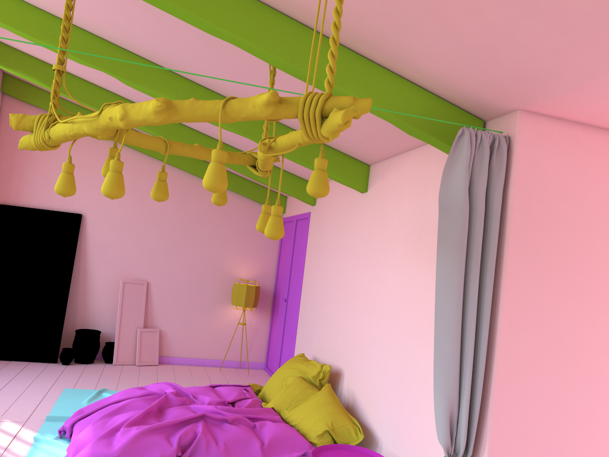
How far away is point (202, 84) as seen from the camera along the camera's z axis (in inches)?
196

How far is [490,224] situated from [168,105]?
2061 mm

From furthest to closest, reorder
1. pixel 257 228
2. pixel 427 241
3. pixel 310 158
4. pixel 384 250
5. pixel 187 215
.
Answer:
1. pixel 187 215
2. pixel 310 158
3. pixel 384 250
4. pixel 427 241
5. pixel 257 228

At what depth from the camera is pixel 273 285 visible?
8951mm

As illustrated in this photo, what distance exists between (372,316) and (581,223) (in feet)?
6.98

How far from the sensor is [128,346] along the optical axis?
8.08 meters

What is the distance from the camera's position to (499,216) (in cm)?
322

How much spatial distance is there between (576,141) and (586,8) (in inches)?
51.2

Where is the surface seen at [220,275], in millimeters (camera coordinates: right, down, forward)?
(-1380, 680, 8709)

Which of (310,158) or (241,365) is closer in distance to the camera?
(310,158)

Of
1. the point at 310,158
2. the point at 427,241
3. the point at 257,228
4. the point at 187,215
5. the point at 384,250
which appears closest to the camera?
the point at 257,228

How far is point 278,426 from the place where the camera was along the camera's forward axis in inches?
181

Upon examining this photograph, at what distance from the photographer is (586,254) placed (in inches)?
132

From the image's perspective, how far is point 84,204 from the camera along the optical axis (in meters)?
8.16

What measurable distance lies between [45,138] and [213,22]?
1.15 m

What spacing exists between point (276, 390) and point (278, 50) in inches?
145

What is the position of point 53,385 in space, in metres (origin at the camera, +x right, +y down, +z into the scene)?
(-3.09, 1.85, 6.49)

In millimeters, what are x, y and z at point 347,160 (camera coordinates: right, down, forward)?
(436, -761, 5413)

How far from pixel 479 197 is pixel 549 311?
833 mm

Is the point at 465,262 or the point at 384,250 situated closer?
the point at 465,262

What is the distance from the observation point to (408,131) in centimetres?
351

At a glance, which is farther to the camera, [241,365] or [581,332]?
[241,365]

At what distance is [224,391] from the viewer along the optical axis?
5647 millimetres
